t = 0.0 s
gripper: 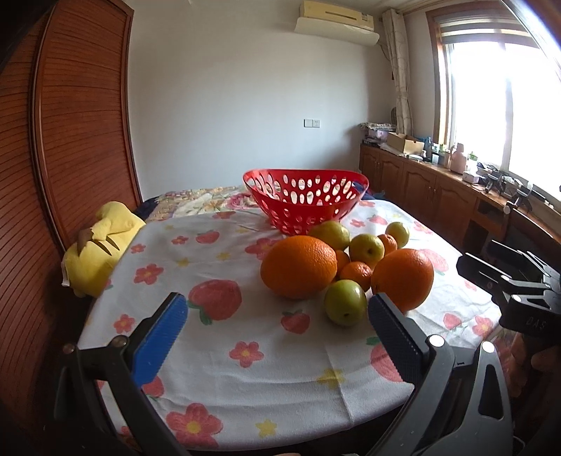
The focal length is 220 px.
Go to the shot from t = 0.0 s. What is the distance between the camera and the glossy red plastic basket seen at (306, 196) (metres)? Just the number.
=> 0.51
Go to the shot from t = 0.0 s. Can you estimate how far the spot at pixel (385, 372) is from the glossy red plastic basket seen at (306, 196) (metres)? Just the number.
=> 0.41
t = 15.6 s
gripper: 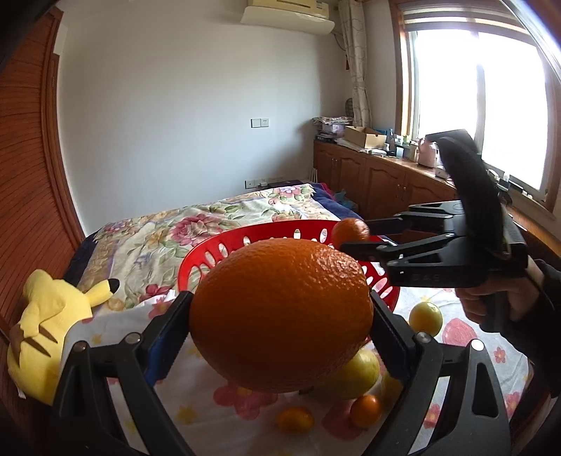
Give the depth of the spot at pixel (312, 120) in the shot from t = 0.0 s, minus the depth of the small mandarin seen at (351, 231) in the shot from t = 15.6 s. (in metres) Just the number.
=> 1.76
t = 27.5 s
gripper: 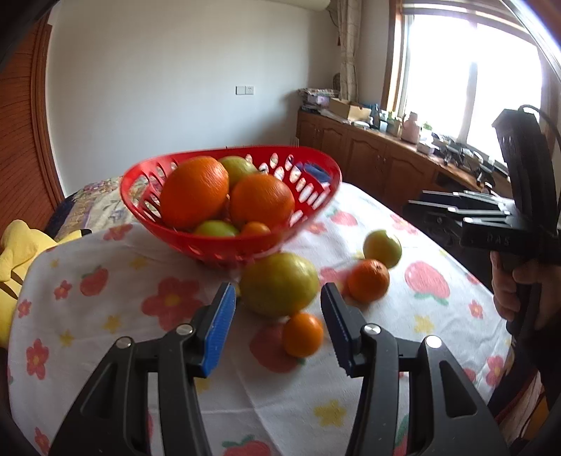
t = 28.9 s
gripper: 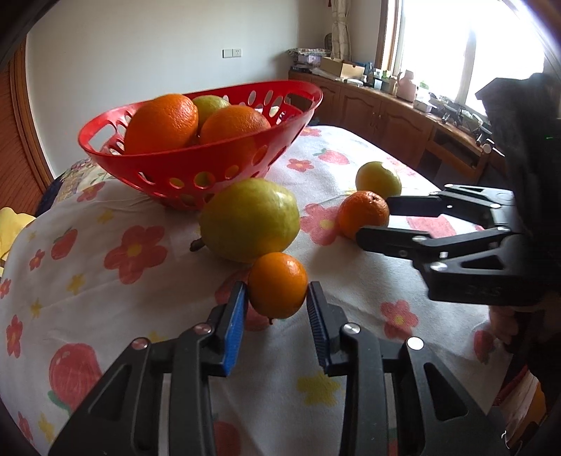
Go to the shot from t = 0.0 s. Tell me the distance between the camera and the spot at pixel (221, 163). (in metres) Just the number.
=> 2.05
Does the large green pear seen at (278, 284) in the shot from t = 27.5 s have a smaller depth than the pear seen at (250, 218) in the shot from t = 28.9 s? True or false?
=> False
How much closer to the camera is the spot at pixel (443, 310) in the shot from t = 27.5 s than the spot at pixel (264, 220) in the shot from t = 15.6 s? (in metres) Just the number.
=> 0.90
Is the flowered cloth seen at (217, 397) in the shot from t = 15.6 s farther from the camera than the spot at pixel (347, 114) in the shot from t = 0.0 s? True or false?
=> False
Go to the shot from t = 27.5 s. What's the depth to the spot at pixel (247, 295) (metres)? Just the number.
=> 0.17
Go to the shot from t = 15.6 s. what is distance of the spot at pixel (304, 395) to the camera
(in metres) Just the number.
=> 0.18
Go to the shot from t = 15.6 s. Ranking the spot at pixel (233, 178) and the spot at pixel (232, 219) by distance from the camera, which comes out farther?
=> spot at pixel (233, 178)
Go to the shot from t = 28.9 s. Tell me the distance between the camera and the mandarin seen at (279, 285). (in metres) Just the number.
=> 0.11
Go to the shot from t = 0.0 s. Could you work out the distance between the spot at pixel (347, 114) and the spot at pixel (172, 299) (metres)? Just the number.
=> 2.41
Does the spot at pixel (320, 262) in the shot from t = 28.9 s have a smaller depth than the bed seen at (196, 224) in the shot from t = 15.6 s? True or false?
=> True
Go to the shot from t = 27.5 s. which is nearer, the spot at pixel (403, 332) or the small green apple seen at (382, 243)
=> spot at pixel (403, 332)
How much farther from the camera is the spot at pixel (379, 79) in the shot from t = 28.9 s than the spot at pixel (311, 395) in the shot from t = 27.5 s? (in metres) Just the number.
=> 1.10
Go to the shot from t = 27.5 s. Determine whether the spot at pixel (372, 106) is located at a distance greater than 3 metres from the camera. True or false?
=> False
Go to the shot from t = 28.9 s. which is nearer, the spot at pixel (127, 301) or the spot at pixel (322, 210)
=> spot at pixel (127, 301)
